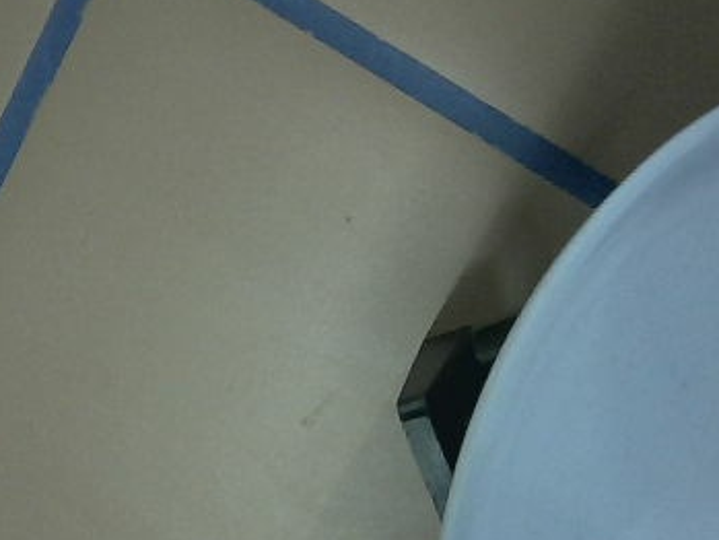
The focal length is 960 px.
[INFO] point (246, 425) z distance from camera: 30 centimeters
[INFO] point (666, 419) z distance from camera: 19 centimeters
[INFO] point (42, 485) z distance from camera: 32 centimeters
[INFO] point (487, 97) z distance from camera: 28 centimeters
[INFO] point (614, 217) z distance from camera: 18 centimeters
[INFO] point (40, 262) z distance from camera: 31 centimeters
